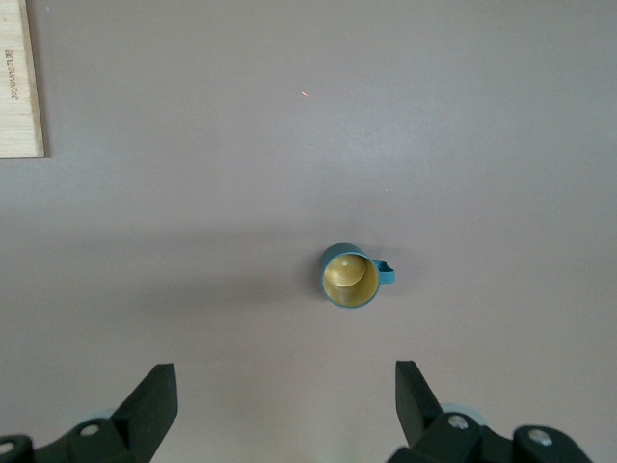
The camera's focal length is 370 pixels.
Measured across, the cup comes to 9.9 centimeters.
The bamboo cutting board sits 56.7 centimeters from the camera.
